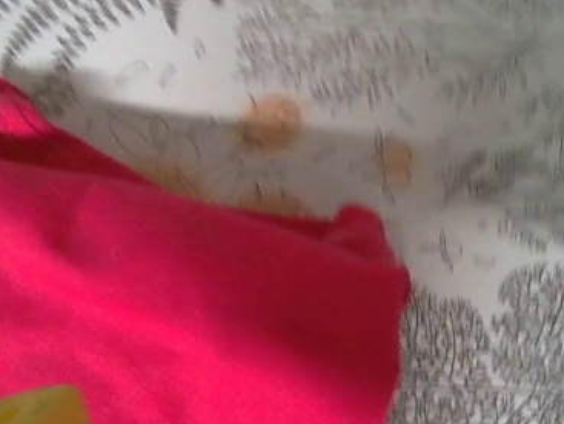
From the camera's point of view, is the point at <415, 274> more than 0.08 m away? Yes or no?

yes

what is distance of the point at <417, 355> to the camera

approximately 0.192 m

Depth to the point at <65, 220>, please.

approximately 0.167 m

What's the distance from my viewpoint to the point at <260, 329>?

approximately 0.149 m

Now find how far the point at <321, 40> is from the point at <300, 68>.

approximately 0.013 m

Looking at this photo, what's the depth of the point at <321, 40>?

approximately 0.212 m

